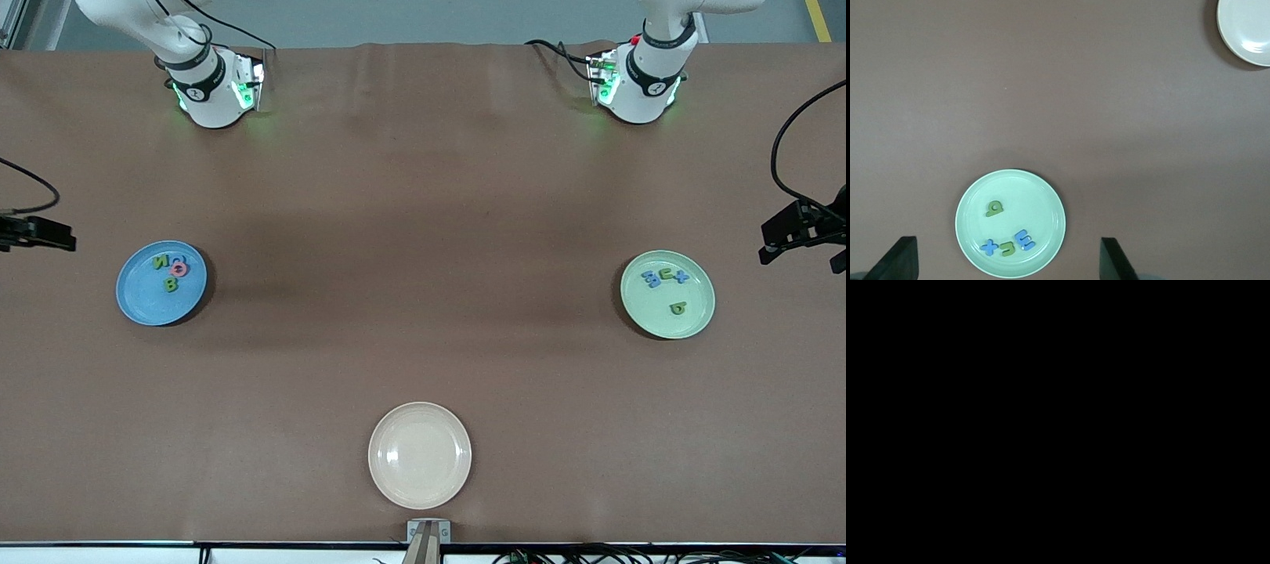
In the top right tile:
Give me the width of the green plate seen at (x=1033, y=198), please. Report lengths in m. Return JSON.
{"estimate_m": 0.202}
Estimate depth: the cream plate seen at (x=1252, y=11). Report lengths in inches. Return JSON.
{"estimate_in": 23.2}
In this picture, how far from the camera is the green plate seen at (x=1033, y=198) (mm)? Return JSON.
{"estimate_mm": 583}
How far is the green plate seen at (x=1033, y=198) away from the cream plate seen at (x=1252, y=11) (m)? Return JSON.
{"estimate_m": 0.552}
